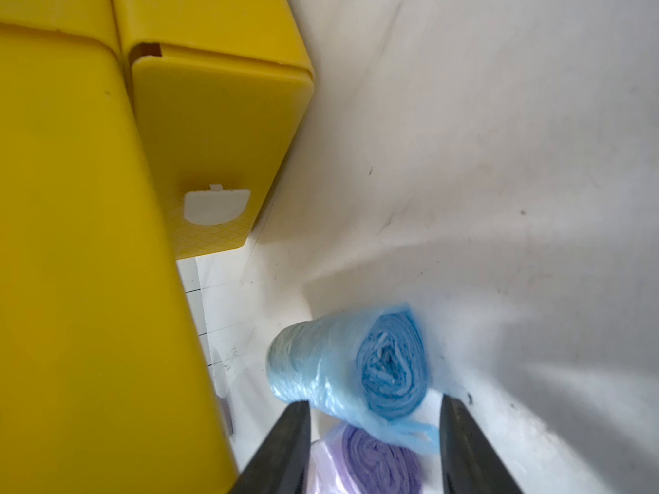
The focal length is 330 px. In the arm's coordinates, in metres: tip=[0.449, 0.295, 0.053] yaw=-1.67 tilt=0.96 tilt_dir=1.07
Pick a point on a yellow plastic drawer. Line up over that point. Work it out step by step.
Yellow plastic drawer: pixel (68, 415)
Where the gripper would land: (450, 379)
Gap right in the image ≈ -0.028 m
Gap up in the image ≈ 0.012 m (measured parallel to the ground, though from here the point appears below the landing spot)
Image right, in the arm's axes = (cos(yaw), sin(yaw)) = (cos(-1.67), sin(-1.67)) = (-0.099, -0.995)
Image up, in the arm's axes = (-sin(yaw), cos(yaw)) = (0.995, -0.099)
Move = gap right * image right + gap up * image up = -0.028 * (-0.099, -0.995) + 0.012 * (0.995, -0.099) = (0.015, 0.027) m
Goal = tip + move = (0.449, 0.295) + (0.015, 0.027) = (0.464, 0.322) m
Distance to move = sqrt(0.015^2 + 0.027^2) = 0.031 m
Lined up to begin with (within 0.02 m)? 0.031 >= 0.02, so no
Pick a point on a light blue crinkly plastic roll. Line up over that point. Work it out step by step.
Light blue crinkly plastic roll: pixel (347, 362)
Where the gripper would land: (450, 379)
Gap right in the image ≈ -0.020 m
Gap up in the image ≈ 0.006 m
Image right, in the arm's axes = (cos(yaw), sin(yaw)) = (cos(-1.67), sin(-1.67)) = (-0.099, -0.995)
Image up, in the arm's axes = (-sin(yaw), cos(yaw)) = (0.995, -0.099)
Move = gap right * image right + gap up * image up = -0.020 * (-0.099, -0.995) + 0.006 * (0.995, -0.099) = (0.008, 0.019) m
Goal = tip + move = (0.449, 0.295) + (0.008, 0.019) = (0.457, 0.314) m
Distance to move = sqrt(0.008^2 + 0.019^2) = 0.021 m
Lined up to begin with (within 0.02 m)? 0.021 >= 0.02, so no
